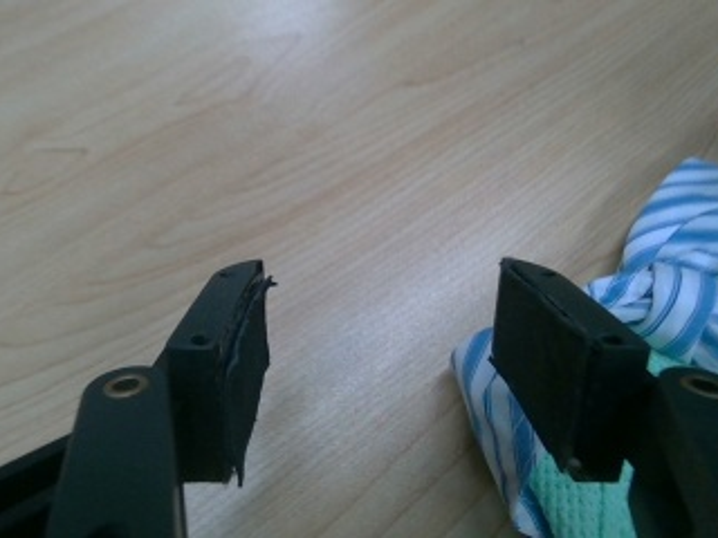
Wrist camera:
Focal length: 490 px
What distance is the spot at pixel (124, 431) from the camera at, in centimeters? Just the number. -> 5.8
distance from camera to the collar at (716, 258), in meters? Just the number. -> 0.150
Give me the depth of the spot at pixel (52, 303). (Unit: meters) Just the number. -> 0.147
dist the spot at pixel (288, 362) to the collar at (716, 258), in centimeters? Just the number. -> 13.1
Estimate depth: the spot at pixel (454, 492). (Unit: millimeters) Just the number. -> 133
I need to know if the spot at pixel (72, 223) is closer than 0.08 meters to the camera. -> No
